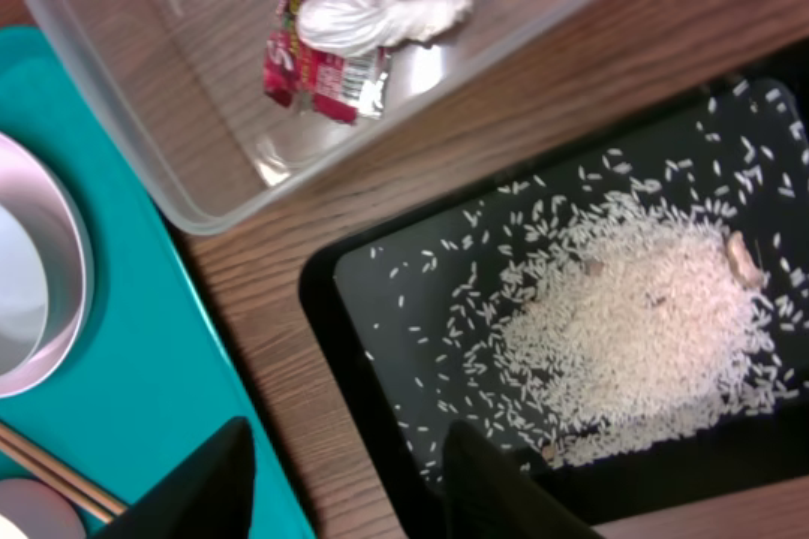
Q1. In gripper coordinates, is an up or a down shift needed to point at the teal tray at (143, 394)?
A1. down

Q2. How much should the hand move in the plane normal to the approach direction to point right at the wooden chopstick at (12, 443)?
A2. 24.9 centimetres to the left; 19.7 centimetres down

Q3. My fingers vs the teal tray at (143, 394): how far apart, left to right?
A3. 14.2 centimetres to the left

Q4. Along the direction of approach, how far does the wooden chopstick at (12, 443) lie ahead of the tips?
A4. 19.7 centimetres

